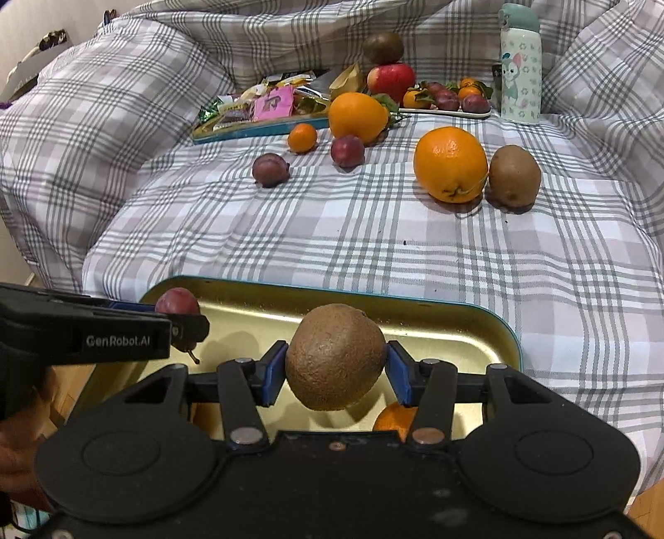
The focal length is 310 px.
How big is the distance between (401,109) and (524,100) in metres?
0.188

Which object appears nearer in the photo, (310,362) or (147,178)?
(310,362)

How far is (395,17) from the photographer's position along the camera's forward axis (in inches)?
15.23

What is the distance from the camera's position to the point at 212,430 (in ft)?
0.580

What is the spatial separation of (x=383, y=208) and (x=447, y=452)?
0.809 feet

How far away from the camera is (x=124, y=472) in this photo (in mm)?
37

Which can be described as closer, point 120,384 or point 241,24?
point 120,384

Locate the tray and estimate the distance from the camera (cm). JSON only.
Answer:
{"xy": [457, 332], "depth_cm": 19.9}

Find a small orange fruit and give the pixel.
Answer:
[394,417]

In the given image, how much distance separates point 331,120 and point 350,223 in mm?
163

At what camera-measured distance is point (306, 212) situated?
0.297 m

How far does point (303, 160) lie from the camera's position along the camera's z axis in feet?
1.213

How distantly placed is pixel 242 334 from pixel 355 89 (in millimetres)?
399

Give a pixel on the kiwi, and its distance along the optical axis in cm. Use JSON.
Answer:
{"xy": [335, 357], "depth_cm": 11.6}

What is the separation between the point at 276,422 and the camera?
0.616ft

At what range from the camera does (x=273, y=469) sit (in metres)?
0.047

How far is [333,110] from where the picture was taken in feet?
1.118

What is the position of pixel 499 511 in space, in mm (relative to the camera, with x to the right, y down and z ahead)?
(26, 39, 34)

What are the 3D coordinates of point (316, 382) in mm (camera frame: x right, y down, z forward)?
(-9, 43, 115)

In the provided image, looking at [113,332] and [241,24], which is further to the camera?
[241,24]
